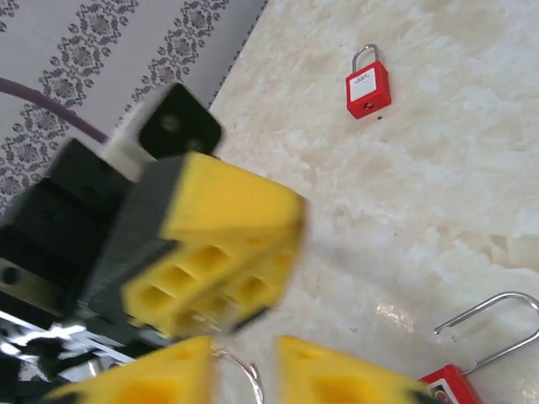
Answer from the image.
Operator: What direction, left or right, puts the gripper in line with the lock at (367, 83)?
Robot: Looks like right.
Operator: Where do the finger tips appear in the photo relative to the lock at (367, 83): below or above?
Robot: The finger tips appear below the lock at (367, 83) in the photo.
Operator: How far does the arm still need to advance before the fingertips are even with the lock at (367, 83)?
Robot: 31.2 centimeters along the approach axis.
